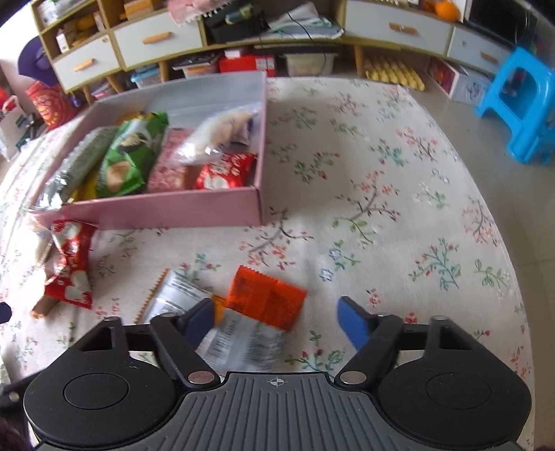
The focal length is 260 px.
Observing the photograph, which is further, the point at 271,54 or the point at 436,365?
the point at 271,54

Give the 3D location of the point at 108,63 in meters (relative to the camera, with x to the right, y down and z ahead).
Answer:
(-0.739, -0.772, 0.748)

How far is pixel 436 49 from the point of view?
722 millimetres

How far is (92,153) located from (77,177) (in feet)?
0.12

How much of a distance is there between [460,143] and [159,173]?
100.5 cm

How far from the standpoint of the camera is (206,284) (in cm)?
18.5

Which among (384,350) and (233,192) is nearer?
(384,350)

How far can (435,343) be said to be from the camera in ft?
0.21

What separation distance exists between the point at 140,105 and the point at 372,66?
3.542ft

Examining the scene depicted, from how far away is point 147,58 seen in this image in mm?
785

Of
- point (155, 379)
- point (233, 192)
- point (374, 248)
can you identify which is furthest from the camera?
point (374, 248)

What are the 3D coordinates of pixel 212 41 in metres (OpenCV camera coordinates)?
(-0.260, -0.787, 0.779)

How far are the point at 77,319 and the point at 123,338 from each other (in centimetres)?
16.3

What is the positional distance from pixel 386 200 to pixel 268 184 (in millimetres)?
107

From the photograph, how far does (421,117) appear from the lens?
28.4 centimetres

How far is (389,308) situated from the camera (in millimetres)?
169

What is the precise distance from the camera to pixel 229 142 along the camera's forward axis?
214 mm

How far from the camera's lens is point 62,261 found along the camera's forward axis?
0.534 ft

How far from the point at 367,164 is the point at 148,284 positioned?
227 mm

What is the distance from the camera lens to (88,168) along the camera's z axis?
0.664 feet

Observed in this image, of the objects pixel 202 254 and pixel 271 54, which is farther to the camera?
pixel 271 54

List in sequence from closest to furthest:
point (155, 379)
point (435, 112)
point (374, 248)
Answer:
point (155, 379) < point (374, 248) < point (435, 112)

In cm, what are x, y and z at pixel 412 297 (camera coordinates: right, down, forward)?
(10.0, 4.2, 17.2)
